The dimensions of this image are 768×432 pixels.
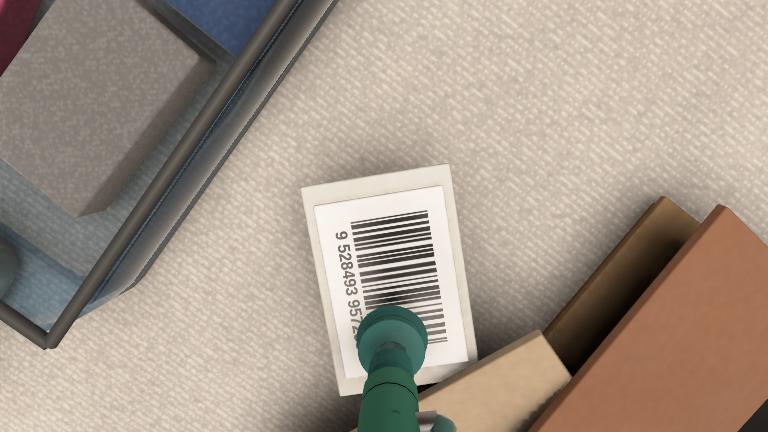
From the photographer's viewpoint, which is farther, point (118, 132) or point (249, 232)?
point (249, 232)

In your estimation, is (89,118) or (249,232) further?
(249,232)

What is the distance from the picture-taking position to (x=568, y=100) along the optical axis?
24.2cm

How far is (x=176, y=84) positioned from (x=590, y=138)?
0.185m

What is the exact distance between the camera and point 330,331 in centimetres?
21.8

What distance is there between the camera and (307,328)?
0.860 ft

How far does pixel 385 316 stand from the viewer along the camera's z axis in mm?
208

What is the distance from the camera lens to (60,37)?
0.711ft

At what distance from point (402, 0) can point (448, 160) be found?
75 mm

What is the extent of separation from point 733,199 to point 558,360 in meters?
0.120

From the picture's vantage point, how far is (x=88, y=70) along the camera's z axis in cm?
21.8

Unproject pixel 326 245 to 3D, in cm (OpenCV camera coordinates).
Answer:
(-2.3, 1.2, 21.1)

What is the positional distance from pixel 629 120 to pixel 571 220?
0.053 metres

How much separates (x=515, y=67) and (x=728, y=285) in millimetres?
128

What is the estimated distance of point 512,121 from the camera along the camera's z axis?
24.4cm

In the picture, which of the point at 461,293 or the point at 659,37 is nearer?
the point at 461,293

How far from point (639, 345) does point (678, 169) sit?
88mm

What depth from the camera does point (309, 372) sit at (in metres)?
0.266

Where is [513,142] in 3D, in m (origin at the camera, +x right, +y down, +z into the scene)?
(0.060, -0.034, 0.246)

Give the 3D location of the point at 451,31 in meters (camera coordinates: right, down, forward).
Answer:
(0.031, -0.084, 0.239)

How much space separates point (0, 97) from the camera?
22.1cm
